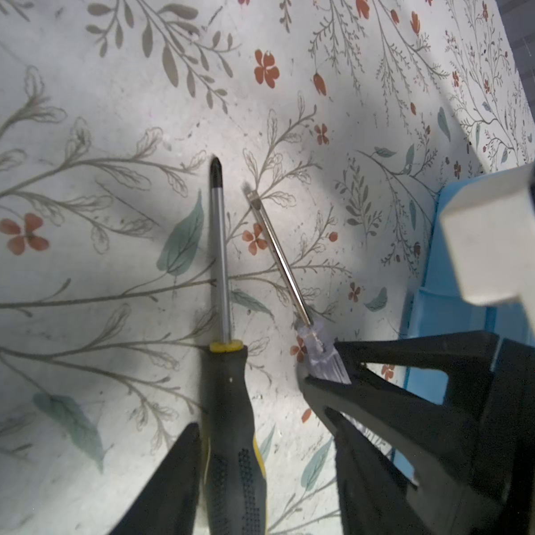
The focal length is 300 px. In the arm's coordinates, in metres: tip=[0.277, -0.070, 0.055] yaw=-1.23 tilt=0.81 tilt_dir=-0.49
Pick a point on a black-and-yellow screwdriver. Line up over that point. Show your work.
Black-and-yellow screwdriver: pixel (236, 476)
Spot straight below the gripper: (216, 409)
Gap right in the image ≈ 0.004 m
Gap up in the image ≈ -0.023 m
Image right, in the arm's axes = (cos(yaw), sin(yaw)) = (cos(-1.23), sin(-1.23)) = (0.334, -0.942)
Image up, in the arm's axes = (-sin(yaw), cos(yaw)) = (0.942, 0.334)
Move = gap right * image right + gap up * image up = 0.004 * (0.334, -0.942) + (-0.023) * (0.942, 0.334) = (-0.020, -0.011) m
Target = tip + move = (0.277, -0.070) + (-0.020, -0.011) = (0.257, -0.081) m
Length of the move = sqrt((-0.020)^2 + (-0.011)^2) = 0.023 m
Lined up before the move (within 0.02 m)? 0.023 >= 0.02, so no
